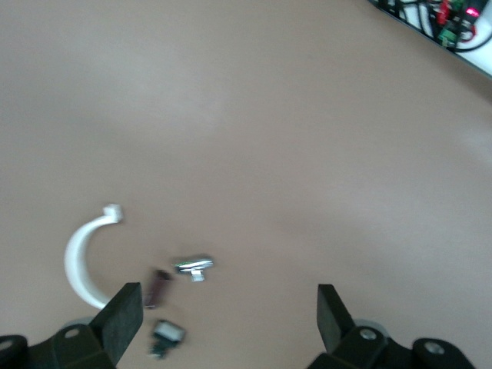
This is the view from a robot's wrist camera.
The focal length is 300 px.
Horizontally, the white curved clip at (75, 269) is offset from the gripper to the left.
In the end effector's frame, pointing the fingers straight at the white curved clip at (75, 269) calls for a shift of 284 millimeters to the left and 106 millimeters down.
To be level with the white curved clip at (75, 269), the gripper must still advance 330 millimeters.
